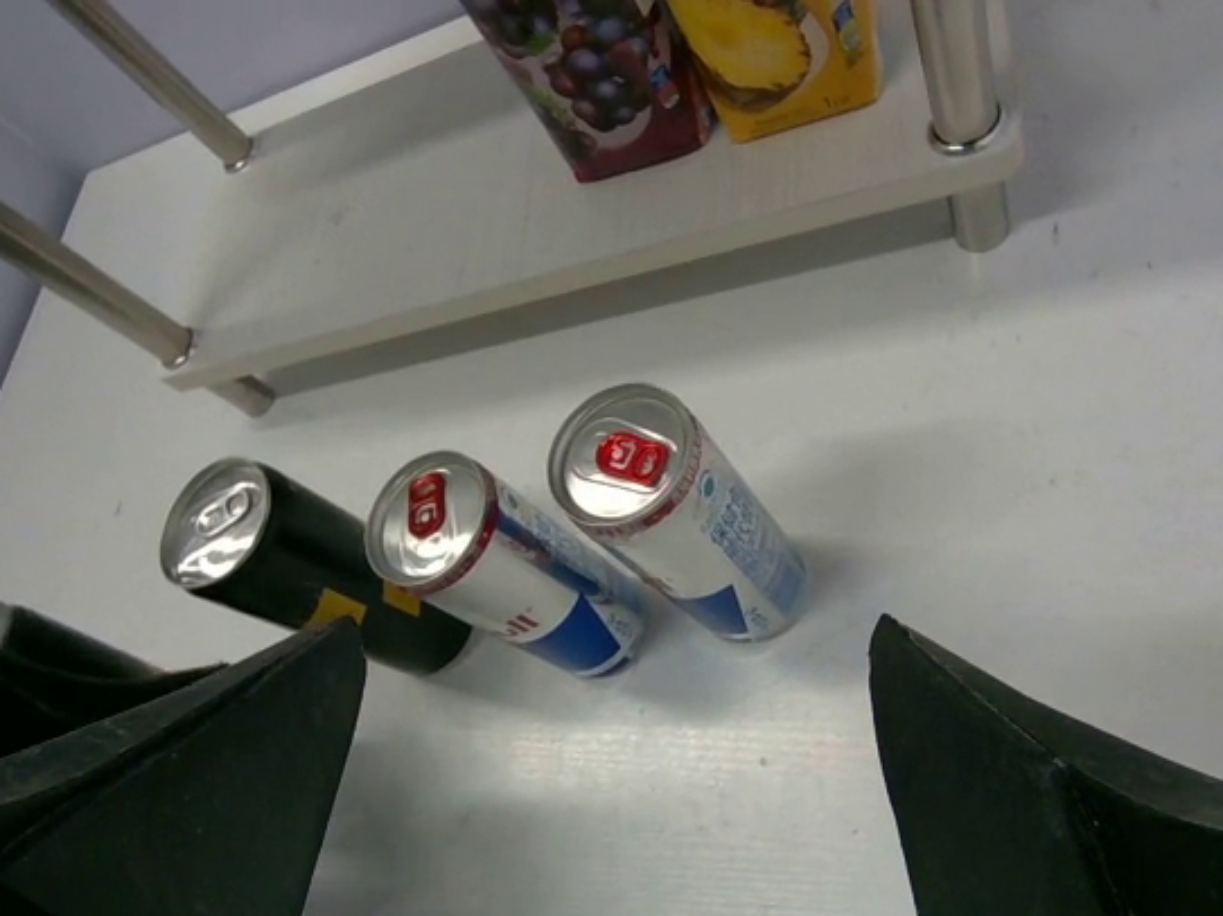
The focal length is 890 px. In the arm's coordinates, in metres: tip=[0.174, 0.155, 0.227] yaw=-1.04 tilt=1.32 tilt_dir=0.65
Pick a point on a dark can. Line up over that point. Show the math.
Dark can: at (256, 542)
Where the gripper would land: (887, 804)
Offset right in the image ≈ -0.190 m
Offset up in the image ≈ 0.085 m
Image right, in the arm's axes = (cos(yaw), sin(yaw)) = (cos(-1.04), sin(-1.04)) = (0.506, -0.862)
Image up, in the arm's axes = (-sin(yaw), cos(yaw)) = (0.862, 0.506)
Move = offset right · image right + offset up · image up = -0.190 · (0.506, -0.862) + 0.085 · (0.862, 0.506) = (-0.023, 0.207) m
Target = tip + move = (0.174, 0.155) + (-0.023, 0.207) = (0.151, 0.362) m
Distance to move = √((-0.023)² + 0.207²) = 0.208 m
Lined up already (within 0.02 m)? 0.208 ≥ 0.02, so no
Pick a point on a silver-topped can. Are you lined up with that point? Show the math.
Silver-topped can: at (641, 479)
Where the gripper would land: (887, 804)
Offset right in the image ≈ -0.040 m
Offset up in the image ≈ 0.085 m
Image right, in the arm's axes = (cos(yaw), sin(yaw)) = (cos(-1.04), sin(-1.04)) = (0.506, -0.862)
Image up, in the arm's axes = (-sin(yaw), cos(yaw)) = (0.862, 0.506)
Move = offset right · image right + offset up · image up = -0.040 · (0.506, -0.862) + 0.085 · (0.862, 0.506) = (0.053, 0.077) m
Target = tip + move = (0.174, 0.155) + (0.053, 0.077) = (0.227, 0.232) m
Distance to move = √(0.053² + 0.077²) = 0.093 m
Lined up (within 0.02 m)? 0.093 ≥ 0.02, so no
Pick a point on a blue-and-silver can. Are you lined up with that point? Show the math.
Blue-and-silver can: at (456, 540)
Where the gripper would land: (887, 804)
Offset right in the image ≈ -0.108 m
Offset up in the image ≈ 0.076 m
Image right, in the arm's axes = (cos(yaw), sin(yaw)) = (cos(-1.04), sin(-1.04)) = (0.506, -0.862)
Image up, in the arm's axes = (-sin(yaw), cos(yaw)) = (0.862, 0.506)
Move = offset right · image right + offset up · image up = -0.108 · (0.506, -0.862) + 0.076 · (0.862, 0.506) = (0.011, 0.132) m
Target = tip + move = (0.174, 0.155) + (0.011, 0.132) = (0.185, 0.287) m
Distance to move = √(0.011² + 0.132²) = 0.132 m
Lined up (within 0.02 m)? 0.132 ≥ 0.02, so no
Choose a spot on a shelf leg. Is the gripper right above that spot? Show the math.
Shelf leg: at (953, 34)
Where the gripper would land: (887, 804)
Offset right in the image ≈ 0.073 m
Offset up in the image ≈ 0.246 m
Image right, in the arm's axes = (cos(yaw), sin(yaw)) = (cos(-1.04), sin(-1.04)) = (0.506, -0.862)
Image up, in the arm's axes = (-sin(yaw), cos(yaw)) = (0.862, 0.506)
Move = offset right · image right + offset up · image up = 0.073 · (0.506, -0.862) + 0.246 · (0.862, 0.506) = (0.249, 0.062) m
Target = tip + move = (0.174, 0.155) + (0.249, 0.062) = (0.423, 0.217) m
Distance to move = √(0.249² + 0.062²) = 0.257 m
Lined up (within 0.02 m)? 0.257 ≥ 0.02, so no
